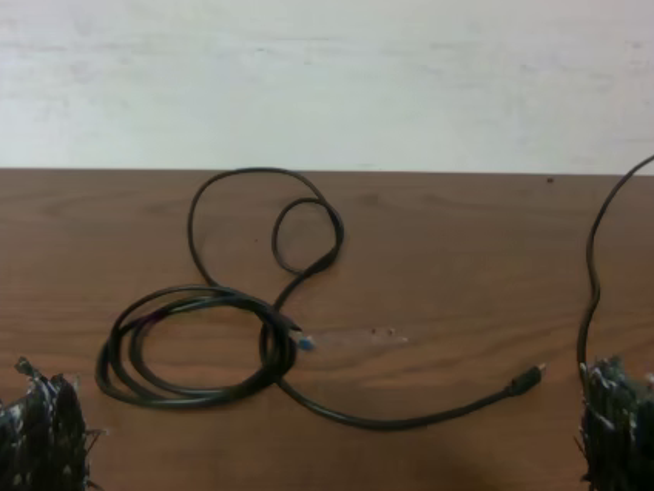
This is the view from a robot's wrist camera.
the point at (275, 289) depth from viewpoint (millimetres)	406
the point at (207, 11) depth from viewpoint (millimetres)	512
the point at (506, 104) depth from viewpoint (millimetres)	586
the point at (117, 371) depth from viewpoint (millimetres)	319
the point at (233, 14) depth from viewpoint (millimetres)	515
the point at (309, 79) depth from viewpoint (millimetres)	554
